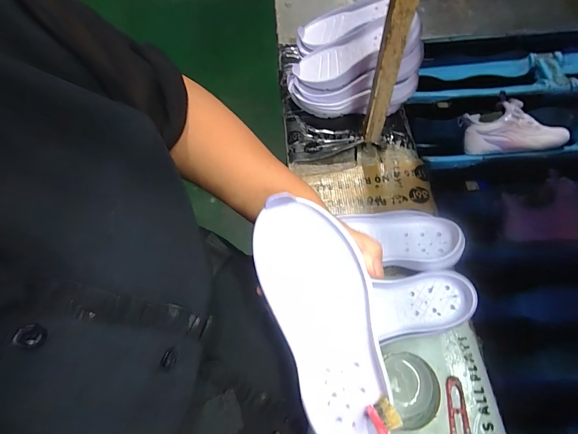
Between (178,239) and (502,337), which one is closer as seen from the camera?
(178,239)

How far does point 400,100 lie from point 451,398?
47.8 cm

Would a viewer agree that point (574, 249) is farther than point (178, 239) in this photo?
Yes

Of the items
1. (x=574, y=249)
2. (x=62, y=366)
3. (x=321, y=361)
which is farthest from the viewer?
(x=574, y=249)

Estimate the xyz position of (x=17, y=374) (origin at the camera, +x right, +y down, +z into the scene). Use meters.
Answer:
(-0.130, 0.076, 0.158)

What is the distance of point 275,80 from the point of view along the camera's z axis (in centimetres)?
187.8

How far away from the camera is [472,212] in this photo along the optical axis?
0.551 m

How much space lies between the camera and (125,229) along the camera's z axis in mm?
200

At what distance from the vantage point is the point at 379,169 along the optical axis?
0.556 meters

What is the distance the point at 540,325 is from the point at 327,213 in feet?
1.509

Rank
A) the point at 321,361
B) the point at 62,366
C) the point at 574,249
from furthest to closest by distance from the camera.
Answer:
the point at 574,249 > the point at 321,361 > the point at 62,366

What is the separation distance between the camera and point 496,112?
0.618 meters

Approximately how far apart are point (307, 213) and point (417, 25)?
1.300ft

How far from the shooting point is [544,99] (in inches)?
26.32

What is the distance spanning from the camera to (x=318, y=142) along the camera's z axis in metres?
0.588

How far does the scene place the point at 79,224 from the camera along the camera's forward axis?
0.602 feet

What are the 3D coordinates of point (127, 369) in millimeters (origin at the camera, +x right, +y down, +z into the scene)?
(-90, 86, 180)

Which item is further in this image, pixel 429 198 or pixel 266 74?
pixel 266 74

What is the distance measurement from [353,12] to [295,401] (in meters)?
0.662

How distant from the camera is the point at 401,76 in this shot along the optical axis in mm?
530

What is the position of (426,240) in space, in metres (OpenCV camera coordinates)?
(0.194, 0.034, 0.430)

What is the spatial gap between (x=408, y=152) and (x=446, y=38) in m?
0.353

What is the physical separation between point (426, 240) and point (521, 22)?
658 millimetres
